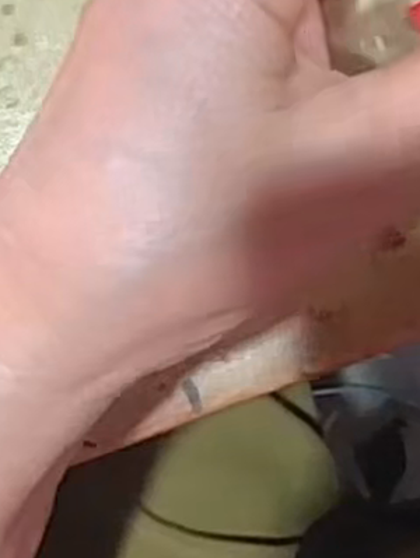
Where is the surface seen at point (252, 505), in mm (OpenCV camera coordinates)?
(17, 93, 425)

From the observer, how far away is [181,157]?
16.5 cm

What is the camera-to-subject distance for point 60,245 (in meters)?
0.168

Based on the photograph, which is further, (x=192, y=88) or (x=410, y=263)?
(x=410, y=263)

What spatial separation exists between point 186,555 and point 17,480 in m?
0.227

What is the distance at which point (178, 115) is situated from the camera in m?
0.164

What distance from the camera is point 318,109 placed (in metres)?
0.172

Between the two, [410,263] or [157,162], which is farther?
[410,263]

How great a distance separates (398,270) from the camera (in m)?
0.279

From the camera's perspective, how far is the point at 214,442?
0.420m

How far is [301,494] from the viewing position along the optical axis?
17.24 inches

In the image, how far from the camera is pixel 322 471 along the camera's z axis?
0.446 meters

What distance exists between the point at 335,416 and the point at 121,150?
943 mm

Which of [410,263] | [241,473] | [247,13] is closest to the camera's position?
[247,13]

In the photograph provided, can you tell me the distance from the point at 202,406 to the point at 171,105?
0.422 feet

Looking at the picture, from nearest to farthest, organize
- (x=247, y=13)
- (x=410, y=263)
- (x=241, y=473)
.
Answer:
(x=247, y=13) → (x=410, y=263) → (x=241, y=473)

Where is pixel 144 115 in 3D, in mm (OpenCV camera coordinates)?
(-11, -27, 164)

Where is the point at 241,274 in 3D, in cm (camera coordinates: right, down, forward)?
(0.5, -0.1, 17.1)

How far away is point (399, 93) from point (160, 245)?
0.051 metres

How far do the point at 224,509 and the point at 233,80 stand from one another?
0.929ft

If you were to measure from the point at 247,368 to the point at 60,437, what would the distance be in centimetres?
9.7

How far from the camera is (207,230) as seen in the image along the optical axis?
0.166 m
